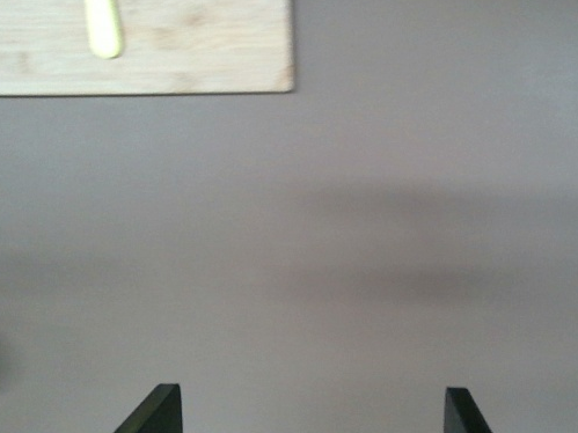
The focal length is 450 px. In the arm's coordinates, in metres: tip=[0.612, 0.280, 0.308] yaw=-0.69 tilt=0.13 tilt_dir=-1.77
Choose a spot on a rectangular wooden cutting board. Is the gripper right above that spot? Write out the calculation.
Rectangular wooden cutting board: at (203, 15)
Spot straight below the gripper: (315, 221)
Error right in the picture ≈ -0.096 m
Error up in the picture ≈ 0.197 m
Picture right, in the arm's axes = (cos(yaw), sin(yaw)) = (cos(-0.69), sin(-0.69)) = (0.771, -0.637)
Picture up, in the arm's axes = (-sin(yaw), cos(yaw)) = (0.637, 0.771)
Move = error right × picture right + error up × picture up = -0.096 × (0.771, -0.637) + 0.197 × (0.637, 0.771) = (0.051, 0.213) m
Target = tip + move = (0.612, 0.280) + (0.051, 0.213) = (0.663, 0.493) m
Length of the move = √(0.051² + 0.213²) = 0.219 m
Lined up (within 0.02 m)? 0.219 ≥ 0.02, so no
